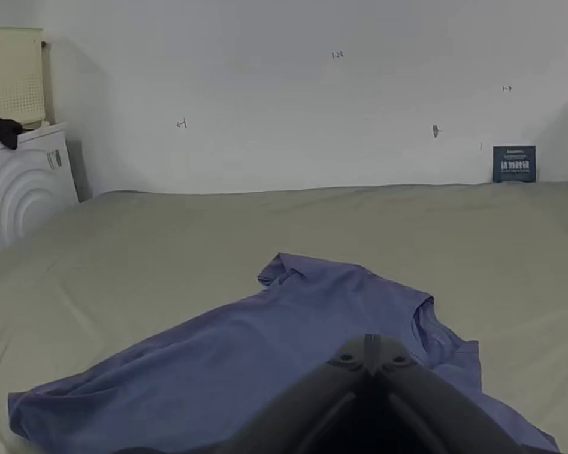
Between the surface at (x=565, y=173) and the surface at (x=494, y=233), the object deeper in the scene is the surface at (x=565, y=173).
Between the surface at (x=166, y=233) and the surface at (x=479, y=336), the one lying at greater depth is the surface at (x=166, y=233).
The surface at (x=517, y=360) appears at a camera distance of 13.8 inches.
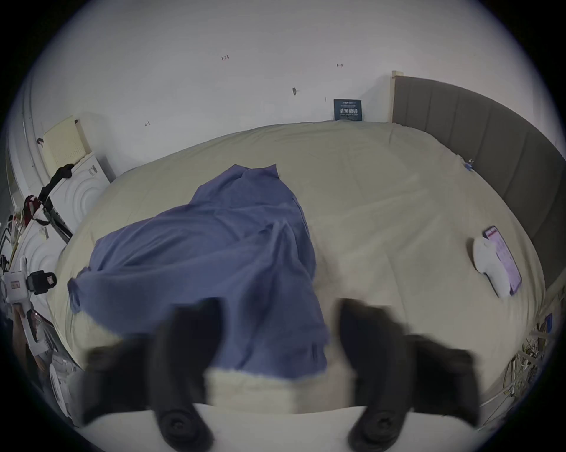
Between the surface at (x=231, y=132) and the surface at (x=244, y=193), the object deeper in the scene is the surface at (x=231, y=132).
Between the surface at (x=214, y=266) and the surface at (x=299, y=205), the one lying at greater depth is the surface at (x=299, y=205).
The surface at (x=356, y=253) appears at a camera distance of 8.8 inches.
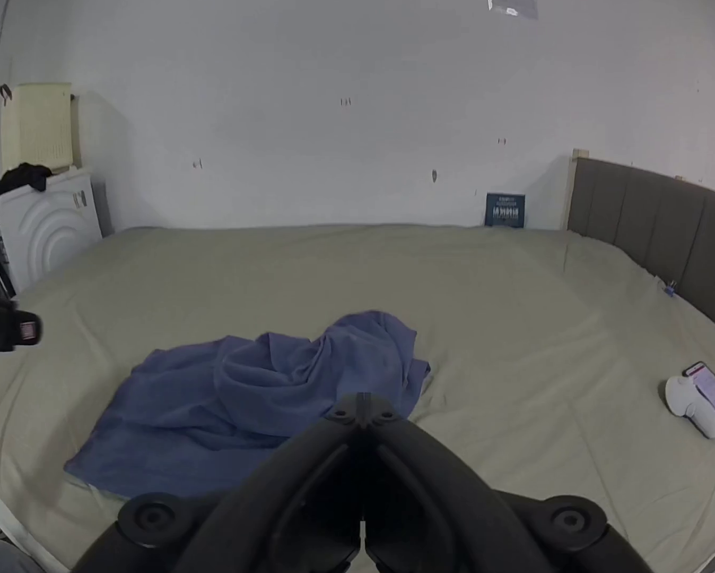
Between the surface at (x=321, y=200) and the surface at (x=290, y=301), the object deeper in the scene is the surface at (x=321, y=200).
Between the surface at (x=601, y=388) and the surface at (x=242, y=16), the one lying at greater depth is the surface at (x=242, y=16).
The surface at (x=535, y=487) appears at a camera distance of 9.4 inches.
